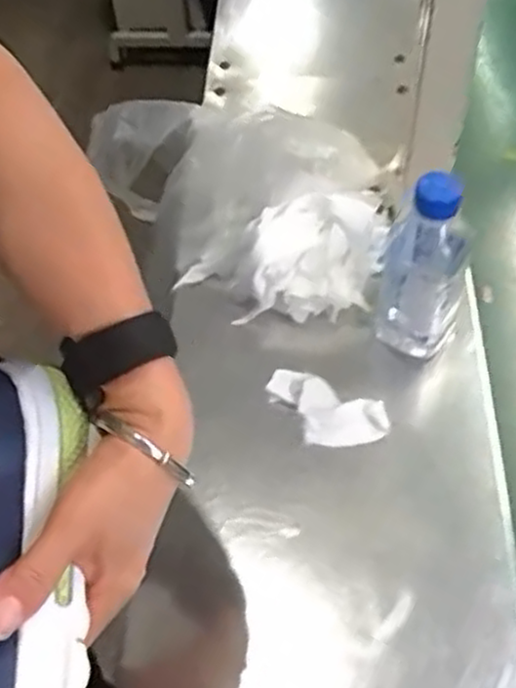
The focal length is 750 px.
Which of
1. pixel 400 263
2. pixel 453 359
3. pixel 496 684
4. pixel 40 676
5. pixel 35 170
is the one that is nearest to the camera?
pixel 40 676

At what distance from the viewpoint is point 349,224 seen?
64.9 centimetres

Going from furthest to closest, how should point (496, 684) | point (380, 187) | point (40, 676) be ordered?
point (380, 187), point (496, 684), point (40, 676)

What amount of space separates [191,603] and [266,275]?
1.021 ft

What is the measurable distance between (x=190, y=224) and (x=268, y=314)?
0.130 m

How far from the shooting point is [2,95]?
0.365 metres

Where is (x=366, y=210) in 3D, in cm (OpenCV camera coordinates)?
(9.5, -11.7, 65.7)

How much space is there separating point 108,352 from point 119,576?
102 mm

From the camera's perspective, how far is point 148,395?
0.351m

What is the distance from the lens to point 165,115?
0.886 metres

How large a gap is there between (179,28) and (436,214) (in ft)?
5.583

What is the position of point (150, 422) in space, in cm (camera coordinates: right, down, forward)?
(-5.0, 3.6, 35.0)

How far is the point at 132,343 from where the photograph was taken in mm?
350

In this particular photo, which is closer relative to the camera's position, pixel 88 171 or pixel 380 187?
pixel 88 171

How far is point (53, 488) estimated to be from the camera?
352mm

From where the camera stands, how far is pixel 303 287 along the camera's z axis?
63.9 cm

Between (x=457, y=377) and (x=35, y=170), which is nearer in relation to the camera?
(x=35, y=170)

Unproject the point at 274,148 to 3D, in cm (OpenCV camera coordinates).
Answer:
(1.5, -17.7, 68.7)

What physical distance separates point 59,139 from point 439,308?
1.049 ft

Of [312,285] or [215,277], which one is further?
[215,277]

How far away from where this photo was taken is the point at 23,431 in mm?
360

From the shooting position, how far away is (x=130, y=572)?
34.2 cm

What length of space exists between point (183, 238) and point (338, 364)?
20.6cm
